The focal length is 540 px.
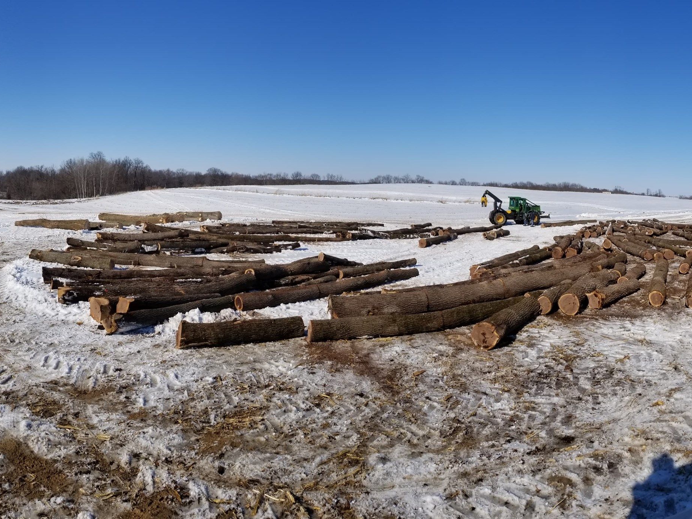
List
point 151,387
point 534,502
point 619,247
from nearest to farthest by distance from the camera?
point 534,502 < point 151,387 < point 619,247

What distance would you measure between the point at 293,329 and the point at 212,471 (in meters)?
4.06

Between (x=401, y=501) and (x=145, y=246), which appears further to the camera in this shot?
(x=145, y=246)

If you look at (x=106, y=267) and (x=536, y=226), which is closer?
(x=106, y=267)

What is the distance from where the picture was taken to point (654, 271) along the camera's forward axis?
13.8 m

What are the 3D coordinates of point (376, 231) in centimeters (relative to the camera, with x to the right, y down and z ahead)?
(167, -149, 2826)

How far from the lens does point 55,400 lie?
23.2 feet

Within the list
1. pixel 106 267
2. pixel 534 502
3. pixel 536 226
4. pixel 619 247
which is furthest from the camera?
pixel 536 226

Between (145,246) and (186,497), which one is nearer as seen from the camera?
(186,497)

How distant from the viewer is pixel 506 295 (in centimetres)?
1112

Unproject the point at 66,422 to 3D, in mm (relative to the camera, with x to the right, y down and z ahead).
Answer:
(-3002, 1780, 6416)

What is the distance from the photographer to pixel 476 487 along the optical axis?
185 inches

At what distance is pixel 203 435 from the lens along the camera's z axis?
19.6 ft

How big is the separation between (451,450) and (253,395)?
9.00 ft

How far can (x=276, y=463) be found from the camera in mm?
5309

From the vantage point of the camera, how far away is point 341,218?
143ft

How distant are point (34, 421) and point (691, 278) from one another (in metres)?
13.5

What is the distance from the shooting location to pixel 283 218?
43.3m

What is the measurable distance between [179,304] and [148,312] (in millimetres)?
672

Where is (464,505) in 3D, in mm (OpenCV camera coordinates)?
(1008, 2084, 4440)

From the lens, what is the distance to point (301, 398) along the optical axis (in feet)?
22.5

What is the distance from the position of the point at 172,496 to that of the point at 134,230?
2958 centimetres

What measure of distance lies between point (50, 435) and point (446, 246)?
18424mm
